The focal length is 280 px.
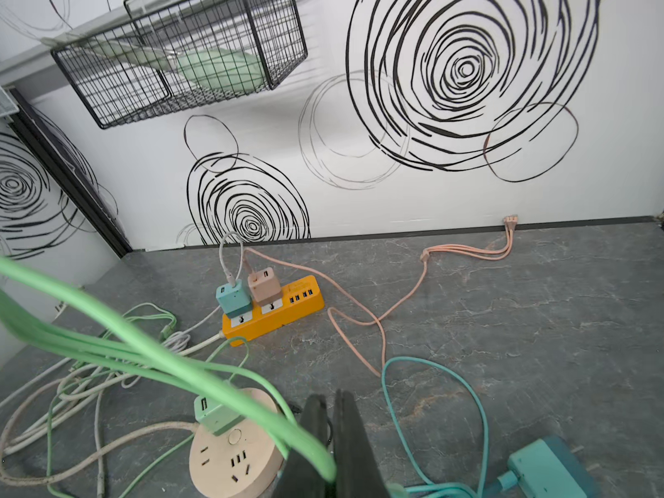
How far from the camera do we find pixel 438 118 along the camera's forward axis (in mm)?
449

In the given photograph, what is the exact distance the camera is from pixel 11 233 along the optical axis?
1.952ft

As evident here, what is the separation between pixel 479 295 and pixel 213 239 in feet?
2.042

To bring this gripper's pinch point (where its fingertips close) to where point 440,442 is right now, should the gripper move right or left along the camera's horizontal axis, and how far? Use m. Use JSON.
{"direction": "right", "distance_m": 0.111}

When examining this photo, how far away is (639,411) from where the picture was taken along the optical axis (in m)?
0.264

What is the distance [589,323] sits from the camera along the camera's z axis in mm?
332

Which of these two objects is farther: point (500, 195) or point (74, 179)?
point (74, 179)

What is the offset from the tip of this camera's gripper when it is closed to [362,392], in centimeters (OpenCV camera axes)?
(3.9, 11.1, 24.0)

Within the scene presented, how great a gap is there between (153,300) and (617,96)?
2.728 feet

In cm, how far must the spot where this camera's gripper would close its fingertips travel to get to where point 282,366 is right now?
31.6

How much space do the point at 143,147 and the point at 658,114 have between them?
904 millimetres

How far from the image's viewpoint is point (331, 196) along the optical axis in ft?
1.897

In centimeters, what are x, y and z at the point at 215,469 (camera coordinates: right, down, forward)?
(-11.9, 21.1, 28.2)

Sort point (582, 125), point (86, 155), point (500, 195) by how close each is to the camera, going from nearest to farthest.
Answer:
1. point (582, 125)
2. point (500, 195)
3. point (86, 155)

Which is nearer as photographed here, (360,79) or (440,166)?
(360,79)

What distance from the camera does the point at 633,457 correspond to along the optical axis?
0.796ft

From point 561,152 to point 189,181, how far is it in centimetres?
72.3

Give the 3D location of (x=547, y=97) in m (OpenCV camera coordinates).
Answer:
(0.308, -0.203, 0.399)

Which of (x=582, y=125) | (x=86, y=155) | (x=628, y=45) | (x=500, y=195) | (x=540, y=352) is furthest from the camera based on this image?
(x=86, y=155)

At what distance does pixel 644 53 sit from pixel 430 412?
1.598 ft

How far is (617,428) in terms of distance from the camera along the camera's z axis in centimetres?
25.8

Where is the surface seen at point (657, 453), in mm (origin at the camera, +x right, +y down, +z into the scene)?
(277, 162, 241)

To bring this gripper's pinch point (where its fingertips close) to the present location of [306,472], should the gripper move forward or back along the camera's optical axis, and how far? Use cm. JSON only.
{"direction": "back", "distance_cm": 3.3}

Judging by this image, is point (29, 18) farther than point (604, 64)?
Yes

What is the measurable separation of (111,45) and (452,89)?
0.445 metres

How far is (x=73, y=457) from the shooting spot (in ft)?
1.171

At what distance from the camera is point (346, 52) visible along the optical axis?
1.395 feet
